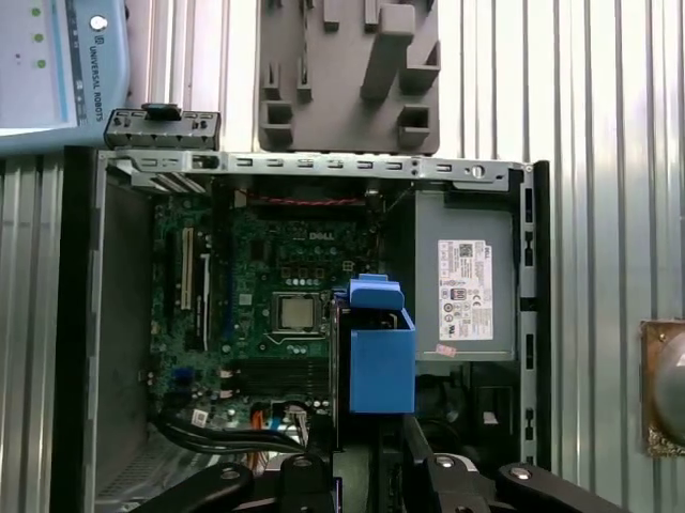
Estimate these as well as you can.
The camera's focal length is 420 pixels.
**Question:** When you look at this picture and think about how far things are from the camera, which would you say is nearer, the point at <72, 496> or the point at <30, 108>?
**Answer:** The point at <72, 496>

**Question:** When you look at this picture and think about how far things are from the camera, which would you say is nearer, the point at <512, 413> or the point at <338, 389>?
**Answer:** The point at <338, 389>

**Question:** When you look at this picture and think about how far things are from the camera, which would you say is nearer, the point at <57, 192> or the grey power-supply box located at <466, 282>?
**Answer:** The grey power-supply box located at <466, 282>

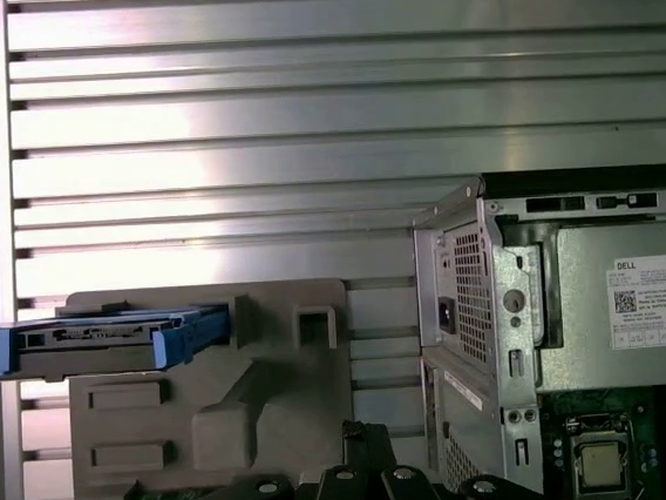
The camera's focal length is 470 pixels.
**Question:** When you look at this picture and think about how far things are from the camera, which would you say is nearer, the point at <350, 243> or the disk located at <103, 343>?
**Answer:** The disk located at <103, 343>

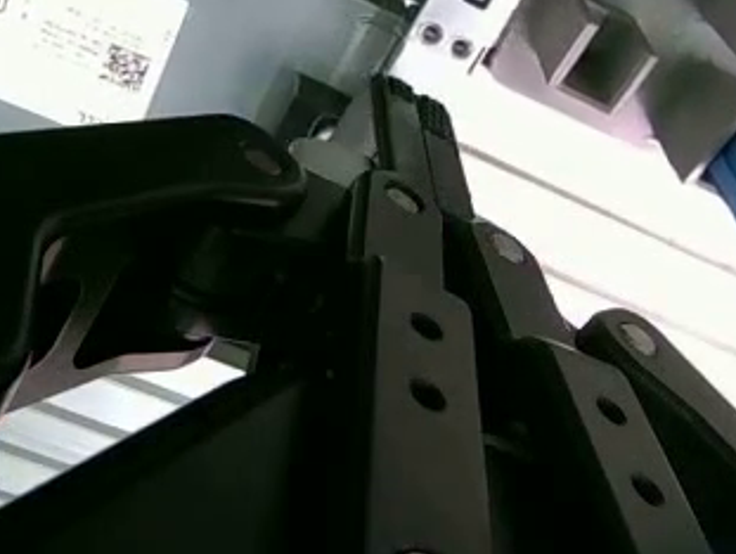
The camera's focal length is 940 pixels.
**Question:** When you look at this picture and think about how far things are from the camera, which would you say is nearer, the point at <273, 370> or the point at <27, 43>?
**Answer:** The point at <273, 370>

